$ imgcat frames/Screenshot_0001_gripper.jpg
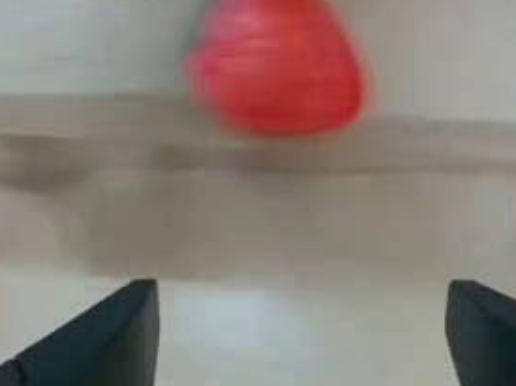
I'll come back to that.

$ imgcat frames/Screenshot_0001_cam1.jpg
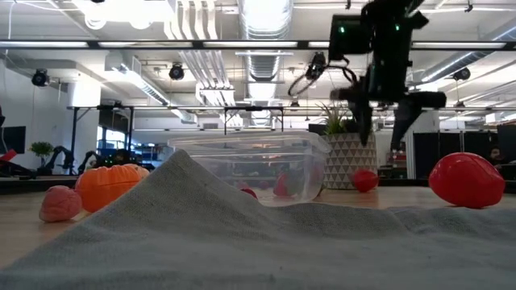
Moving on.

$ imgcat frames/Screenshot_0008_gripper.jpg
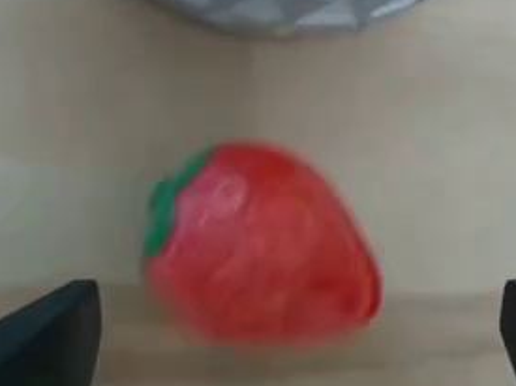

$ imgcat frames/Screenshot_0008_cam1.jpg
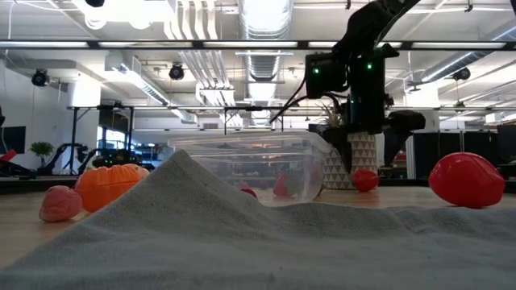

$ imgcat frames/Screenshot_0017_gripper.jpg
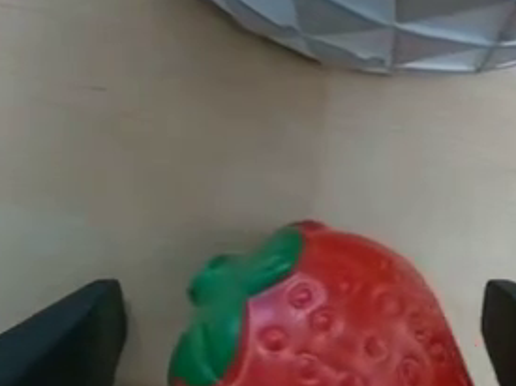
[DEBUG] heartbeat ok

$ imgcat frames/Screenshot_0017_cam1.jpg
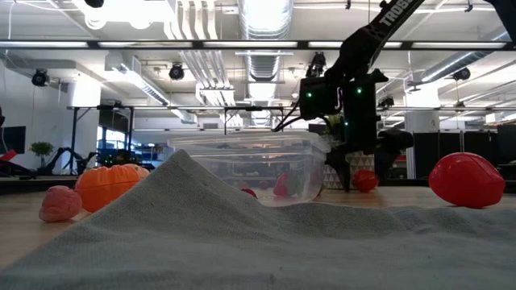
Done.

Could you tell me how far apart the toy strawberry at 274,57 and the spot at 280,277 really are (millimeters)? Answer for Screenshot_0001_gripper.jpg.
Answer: Around 74 mm.
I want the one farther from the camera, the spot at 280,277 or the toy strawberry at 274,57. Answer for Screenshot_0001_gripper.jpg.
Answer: The spot at 280,277.
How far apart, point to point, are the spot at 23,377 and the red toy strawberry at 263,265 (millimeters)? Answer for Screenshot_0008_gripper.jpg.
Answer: Around 50 mm.
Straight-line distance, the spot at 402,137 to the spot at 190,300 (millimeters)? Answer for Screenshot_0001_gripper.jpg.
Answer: Around 84 mm.
